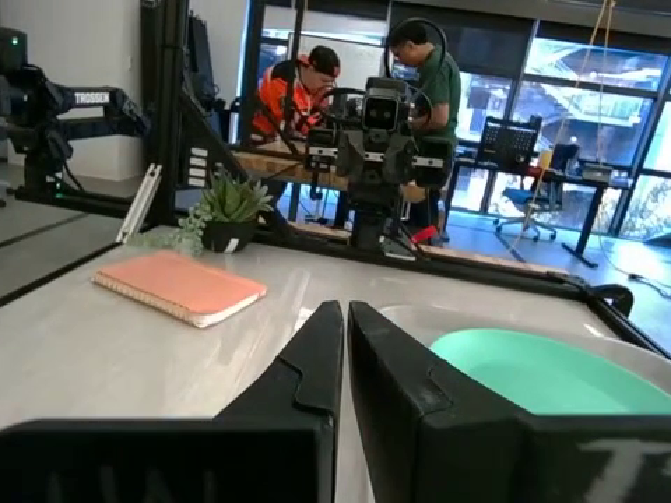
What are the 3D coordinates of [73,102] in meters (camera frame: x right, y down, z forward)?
(-0.481, -0.273, 0.800)

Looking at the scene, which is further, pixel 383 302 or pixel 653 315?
pixel 653 315

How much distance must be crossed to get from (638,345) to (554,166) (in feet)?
12.548

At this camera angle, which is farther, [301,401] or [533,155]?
[533,155]

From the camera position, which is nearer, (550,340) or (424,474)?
(424,474)

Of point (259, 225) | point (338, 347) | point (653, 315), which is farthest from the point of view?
point (653, 315)

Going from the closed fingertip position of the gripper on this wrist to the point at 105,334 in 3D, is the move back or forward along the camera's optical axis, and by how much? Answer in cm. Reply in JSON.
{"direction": "forward", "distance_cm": 31.4}

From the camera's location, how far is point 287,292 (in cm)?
59.2

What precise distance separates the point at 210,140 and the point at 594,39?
4398mm

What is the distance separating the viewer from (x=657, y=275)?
3.584 m

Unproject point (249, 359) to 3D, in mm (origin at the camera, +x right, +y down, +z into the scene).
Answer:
(-82, 103, 428)

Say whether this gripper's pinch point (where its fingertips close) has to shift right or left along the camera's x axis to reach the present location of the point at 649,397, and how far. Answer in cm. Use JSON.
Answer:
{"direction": "right", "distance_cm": 29.3}

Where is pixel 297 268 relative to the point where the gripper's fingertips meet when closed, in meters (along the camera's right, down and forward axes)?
(-0.062, 0.008, 0.565)

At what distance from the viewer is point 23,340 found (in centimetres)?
39.3

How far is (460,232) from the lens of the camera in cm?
384.2

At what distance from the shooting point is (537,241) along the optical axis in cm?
395.1

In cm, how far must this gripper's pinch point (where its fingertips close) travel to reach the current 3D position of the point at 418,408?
5.0

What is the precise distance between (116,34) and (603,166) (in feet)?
12.777

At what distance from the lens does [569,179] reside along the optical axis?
12.853 feet

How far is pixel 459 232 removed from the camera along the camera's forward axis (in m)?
3.833

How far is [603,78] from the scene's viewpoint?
4069mm

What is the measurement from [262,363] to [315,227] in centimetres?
45.8

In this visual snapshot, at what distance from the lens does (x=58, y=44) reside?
2.655m

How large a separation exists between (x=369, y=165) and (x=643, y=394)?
38.1 centimetres

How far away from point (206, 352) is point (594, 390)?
1.269 ft

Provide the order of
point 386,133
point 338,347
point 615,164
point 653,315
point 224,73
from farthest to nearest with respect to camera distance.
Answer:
1. point 615,164
2. point 224,73
3. point 653,315
4. point 386,133
5. point 338,347

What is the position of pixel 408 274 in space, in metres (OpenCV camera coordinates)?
(0.115, 0.037, 0.735)
